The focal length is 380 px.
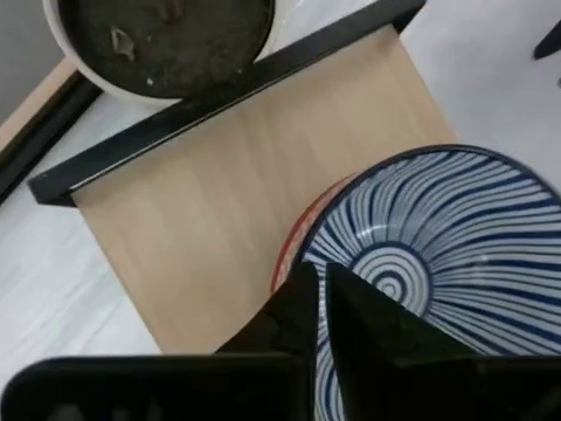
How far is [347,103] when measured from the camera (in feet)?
0.680

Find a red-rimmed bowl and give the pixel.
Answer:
(285, 256)

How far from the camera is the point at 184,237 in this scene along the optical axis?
0.643 ft

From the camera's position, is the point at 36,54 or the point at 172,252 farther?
the point at 36,54

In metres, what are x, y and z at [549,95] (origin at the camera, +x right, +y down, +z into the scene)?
(0.278, -0.119, 0.383)

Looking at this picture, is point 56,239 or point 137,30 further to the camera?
point 56,239

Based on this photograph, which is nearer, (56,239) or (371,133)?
(371,133)

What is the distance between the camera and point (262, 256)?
7.79 inches

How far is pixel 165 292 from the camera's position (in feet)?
0.636

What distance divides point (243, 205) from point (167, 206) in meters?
0.039

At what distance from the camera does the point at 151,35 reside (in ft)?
0.737

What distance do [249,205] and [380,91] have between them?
0.096m

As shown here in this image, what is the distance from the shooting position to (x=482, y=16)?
380 mm

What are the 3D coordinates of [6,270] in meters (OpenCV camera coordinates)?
(-0.239, 0.052, 0.329)

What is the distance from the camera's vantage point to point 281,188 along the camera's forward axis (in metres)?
0.201

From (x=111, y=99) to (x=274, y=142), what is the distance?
8.30 inches

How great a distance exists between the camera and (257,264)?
19.8 cm

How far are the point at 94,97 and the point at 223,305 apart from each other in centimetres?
24.4
